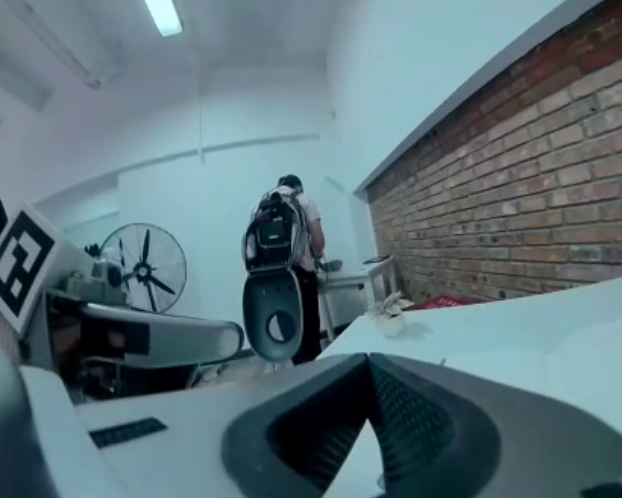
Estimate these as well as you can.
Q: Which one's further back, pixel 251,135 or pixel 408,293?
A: pixel 251,135
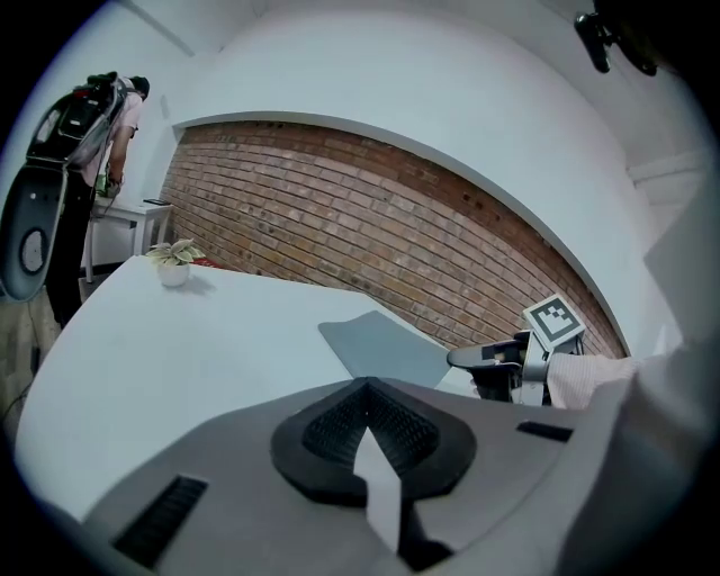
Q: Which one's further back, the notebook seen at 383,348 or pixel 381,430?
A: notebook seen at 383,348
